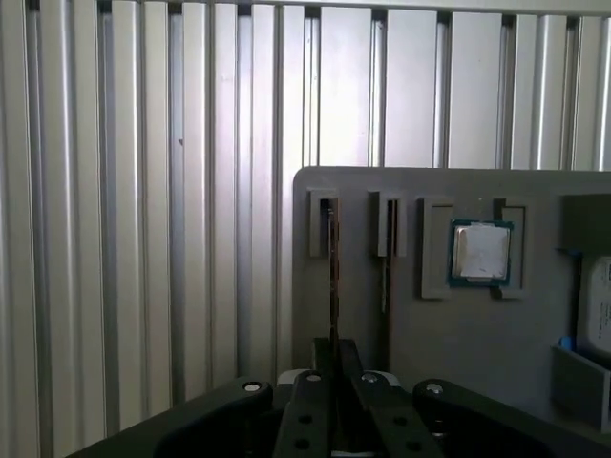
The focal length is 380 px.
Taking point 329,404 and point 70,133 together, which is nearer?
point 329,404

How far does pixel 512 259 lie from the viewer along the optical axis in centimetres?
21.3

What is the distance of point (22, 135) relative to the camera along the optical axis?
0.215 meters

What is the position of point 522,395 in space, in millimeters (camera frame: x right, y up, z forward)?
(132, -99, 228)

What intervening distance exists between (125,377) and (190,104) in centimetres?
16.7

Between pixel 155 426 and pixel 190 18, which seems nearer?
pixel 155 426

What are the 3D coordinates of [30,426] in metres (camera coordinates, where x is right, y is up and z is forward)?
(-0.167, -0.116, 0.225)

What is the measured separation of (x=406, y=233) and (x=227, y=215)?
0.335 feet

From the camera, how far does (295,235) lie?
21.8 centimetres

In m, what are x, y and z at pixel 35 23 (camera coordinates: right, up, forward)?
(-0.155, 0.121, 0.214)

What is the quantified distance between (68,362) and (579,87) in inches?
13.78

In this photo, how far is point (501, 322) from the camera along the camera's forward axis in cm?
22.4

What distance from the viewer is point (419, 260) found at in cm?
21.7

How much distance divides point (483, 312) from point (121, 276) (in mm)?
216

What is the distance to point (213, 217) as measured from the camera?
0.222 m

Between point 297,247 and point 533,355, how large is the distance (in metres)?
0.157

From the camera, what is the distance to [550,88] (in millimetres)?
225

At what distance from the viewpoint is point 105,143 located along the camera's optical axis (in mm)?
218

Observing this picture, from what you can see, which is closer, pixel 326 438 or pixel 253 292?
pixel 326 438

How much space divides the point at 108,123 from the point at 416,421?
0.219 m

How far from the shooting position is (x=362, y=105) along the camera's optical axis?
22.1 centimetres
